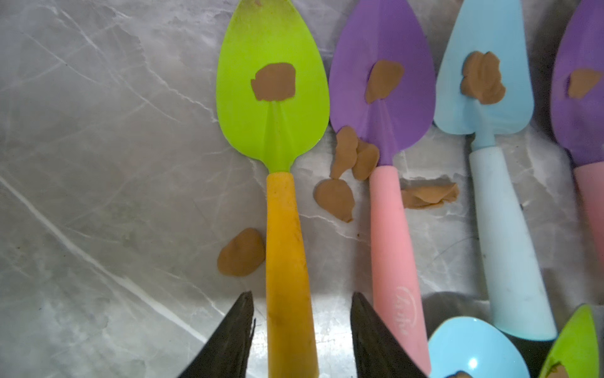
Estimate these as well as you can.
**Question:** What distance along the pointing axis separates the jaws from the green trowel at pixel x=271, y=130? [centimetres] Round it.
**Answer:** 8 cm

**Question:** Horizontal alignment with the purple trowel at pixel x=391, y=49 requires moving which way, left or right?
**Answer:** right

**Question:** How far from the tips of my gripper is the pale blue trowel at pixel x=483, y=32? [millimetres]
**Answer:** 196 mm

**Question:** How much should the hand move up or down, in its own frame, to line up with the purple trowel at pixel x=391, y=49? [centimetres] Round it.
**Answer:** 10 cm up

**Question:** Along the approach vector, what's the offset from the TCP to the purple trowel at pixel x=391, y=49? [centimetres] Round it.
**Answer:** 10 cm

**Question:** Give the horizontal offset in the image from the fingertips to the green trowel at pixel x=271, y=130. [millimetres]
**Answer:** 19 mm to the left

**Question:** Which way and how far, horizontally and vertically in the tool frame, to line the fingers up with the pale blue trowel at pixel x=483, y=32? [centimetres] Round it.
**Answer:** 12 cm to the right, 11 cm up

